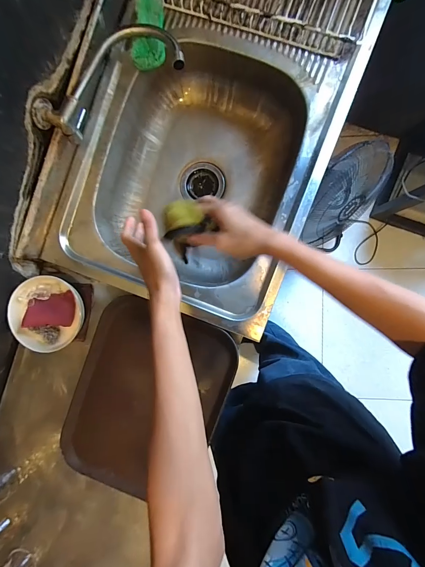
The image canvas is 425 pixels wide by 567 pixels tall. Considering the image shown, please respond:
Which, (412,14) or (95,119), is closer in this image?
(95,119)

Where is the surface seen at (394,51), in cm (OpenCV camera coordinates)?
(67.1, -85.6, 104.6)

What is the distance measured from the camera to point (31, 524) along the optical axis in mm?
688

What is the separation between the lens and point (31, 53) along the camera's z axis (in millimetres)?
432

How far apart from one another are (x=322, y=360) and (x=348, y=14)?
47.68 inches

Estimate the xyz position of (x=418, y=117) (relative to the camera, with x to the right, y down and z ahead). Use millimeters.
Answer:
(796, -638, 1092)

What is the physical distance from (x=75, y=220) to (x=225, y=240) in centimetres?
38.0

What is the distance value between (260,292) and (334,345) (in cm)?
89.8

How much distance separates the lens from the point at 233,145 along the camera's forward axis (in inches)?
26.80

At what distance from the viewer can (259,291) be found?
57.8cm

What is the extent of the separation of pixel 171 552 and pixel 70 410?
46.3 cm

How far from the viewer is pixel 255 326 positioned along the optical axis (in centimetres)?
57.6

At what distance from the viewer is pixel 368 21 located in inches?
20.65

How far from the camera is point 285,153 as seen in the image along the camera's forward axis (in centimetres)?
64.8

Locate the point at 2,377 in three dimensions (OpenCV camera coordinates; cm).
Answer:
(-46.2, 20.6, 62.4)

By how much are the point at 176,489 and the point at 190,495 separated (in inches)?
0.59

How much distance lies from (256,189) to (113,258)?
36.8 centimetres

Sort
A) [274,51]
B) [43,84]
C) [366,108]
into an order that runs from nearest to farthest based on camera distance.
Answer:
[43,84] < [274,51] < [366,108]

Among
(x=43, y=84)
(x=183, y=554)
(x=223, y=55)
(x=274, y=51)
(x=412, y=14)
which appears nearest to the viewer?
(x=183, y=554)

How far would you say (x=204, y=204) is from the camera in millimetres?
424

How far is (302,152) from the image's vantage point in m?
0.561

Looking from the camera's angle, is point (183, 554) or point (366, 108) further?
point (366, 108)

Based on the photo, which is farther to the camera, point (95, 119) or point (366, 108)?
point (366, 108)
